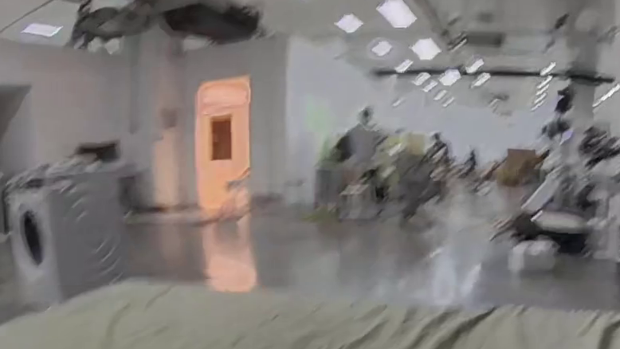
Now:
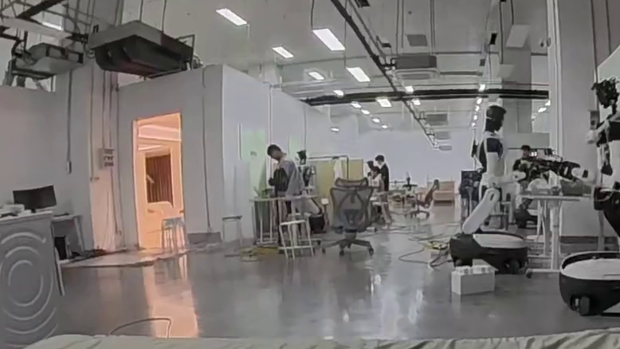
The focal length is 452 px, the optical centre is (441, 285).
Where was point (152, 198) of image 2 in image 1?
[215, 158]
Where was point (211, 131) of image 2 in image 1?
[275, 97]
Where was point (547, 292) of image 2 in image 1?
[605, 276]
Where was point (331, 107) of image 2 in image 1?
[396, 81]
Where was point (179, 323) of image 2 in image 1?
[238, 279]
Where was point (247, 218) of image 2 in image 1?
[309, 184]
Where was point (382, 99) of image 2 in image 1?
[446, 75]
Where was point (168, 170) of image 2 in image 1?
[230, 133]
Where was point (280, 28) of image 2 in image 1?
[346, 1]
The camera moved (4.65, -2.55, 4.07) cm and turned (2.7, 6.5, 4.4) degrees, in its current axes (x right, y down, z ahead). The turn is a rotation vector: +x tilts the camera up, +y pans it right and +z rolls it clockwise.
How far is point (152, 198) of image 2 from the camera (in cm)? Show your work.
In image 1: (215, 158)
Lens distortion: too large to triangulate
Depth ≈ 668.6 cm
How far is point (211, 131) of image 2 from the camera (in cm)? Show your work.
In image 1: (275, 97)
Lens distortion: too large to triangulate
Depth ≈ 637.2 cm
